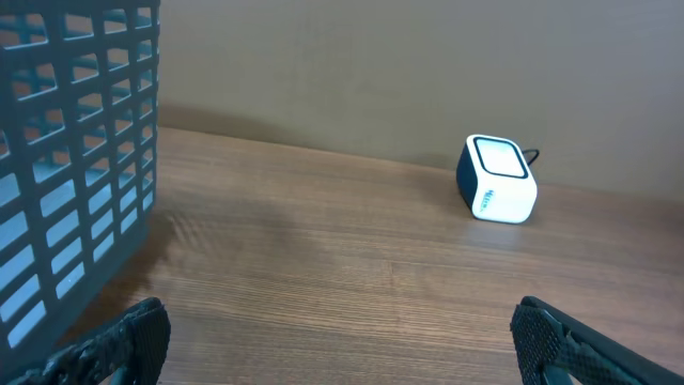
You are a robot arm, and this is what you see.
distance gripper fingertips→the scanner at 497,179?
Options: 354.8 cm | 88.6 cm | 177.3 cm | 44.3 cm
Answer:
44.3 cm
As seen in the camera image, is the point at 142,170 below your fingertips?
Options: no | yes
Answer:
no
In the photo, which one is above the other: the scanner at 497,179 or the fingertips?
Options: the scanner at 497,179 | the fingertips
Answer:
the scanner at 497,179
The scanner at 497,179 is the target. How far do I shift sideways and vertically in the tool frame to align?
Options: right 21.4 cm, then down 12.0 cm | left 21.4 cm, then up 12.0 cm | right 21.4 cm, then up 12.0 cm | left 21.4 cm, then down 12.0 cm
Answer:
right 21.4 cm, then down 12.0 cm
